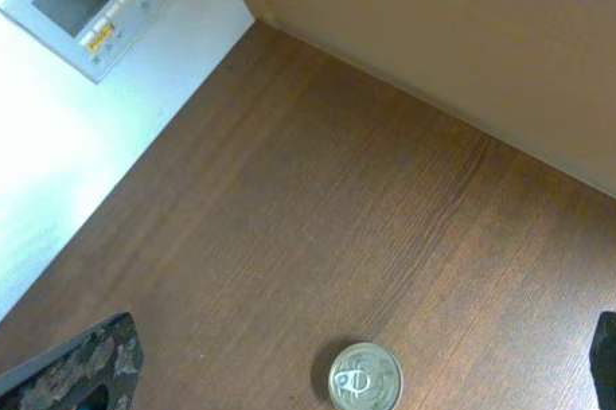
How much more must the gripper move forward for its fingers to be level with the metal can located at (365, 378)?
A) 25 cm
B) 124 cm
C) 72 cm
D) 42 cm
A) 25 cm
From the gripper's perspective, how far above or below its aim is the metal can located at (365, 378)?
A) 30 cm down
B) 30 cm up
A) 30 cm down
